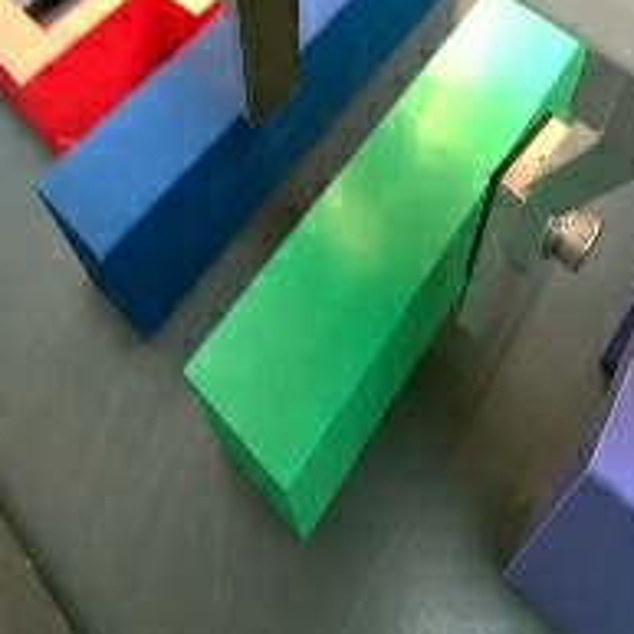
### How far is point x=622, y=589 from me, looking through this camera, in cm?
That's 9.7 centimeters.

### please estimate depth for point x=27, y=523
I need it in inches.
Roughly 6.2 inches from the viewpoint.

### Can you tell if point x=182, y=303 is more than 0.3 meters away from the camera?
Nope.

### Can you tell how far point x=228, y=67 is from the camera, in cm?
It's about 18.0 centimeters away.

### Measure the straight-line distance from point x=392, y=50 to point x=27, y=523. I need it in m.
Around 0.196 meters, point to point.

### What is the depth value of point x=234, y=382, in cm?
The depth is 13.0 centimeters.

